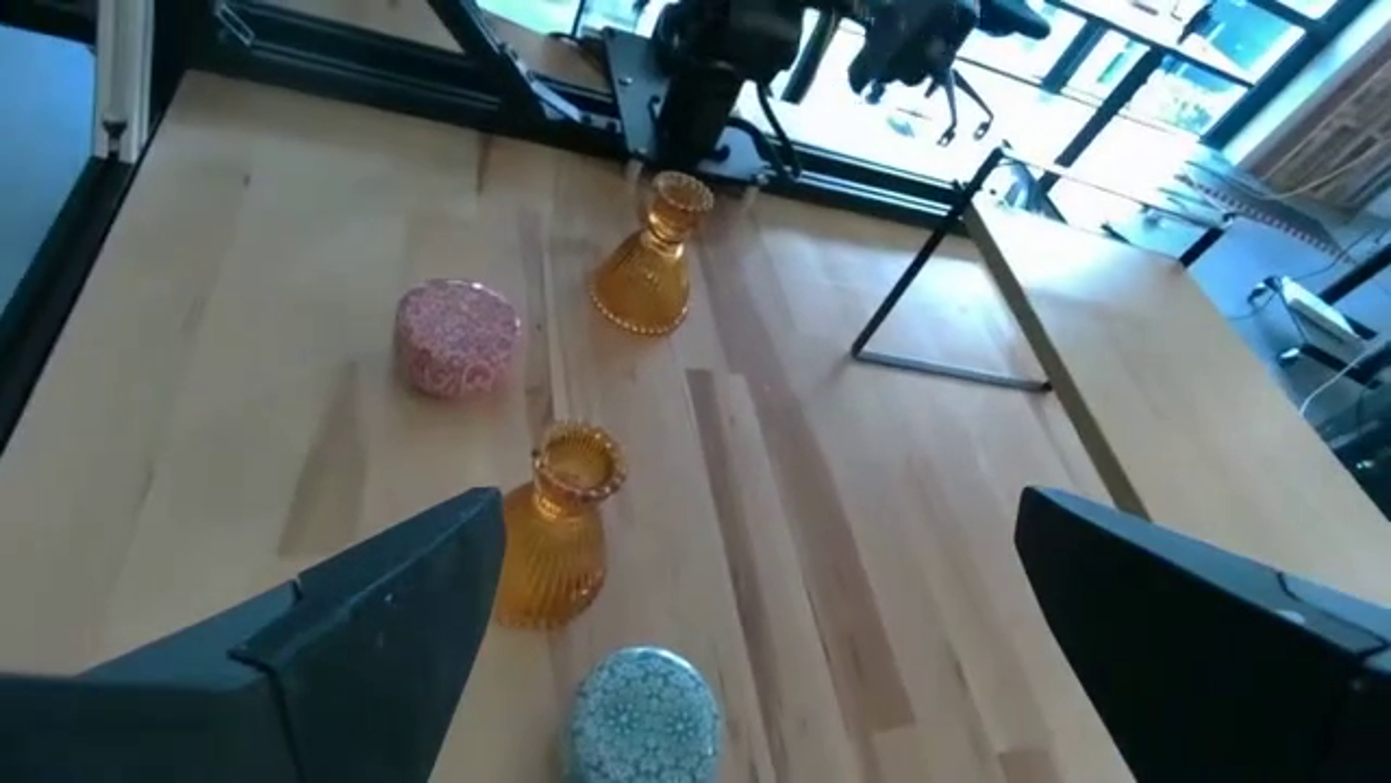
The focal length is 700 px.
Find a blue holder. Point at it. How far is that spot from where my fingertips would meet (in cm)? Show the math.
Where the fingertips would meet: at (776, 513), depth ≈ 10.9 cm
Blue holder: at (646, 707), depth ≈ 27.7 cm
Ahead = object depth - fingertip depth = 27.7 - 10.9 = 16.8 cm
Right of the fingertips ≈ -3.5 cm
Down from the fingertips ≈ 10.6 cm
Straight-line distance = √(ahead² + right² + down²) = √(16.8² + (-3.5)² + 10.6²) = 20.2 cm
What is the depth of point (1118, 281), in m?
0.442
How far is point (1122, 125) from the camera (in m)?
3.775
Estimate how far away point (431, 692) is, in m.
0.083
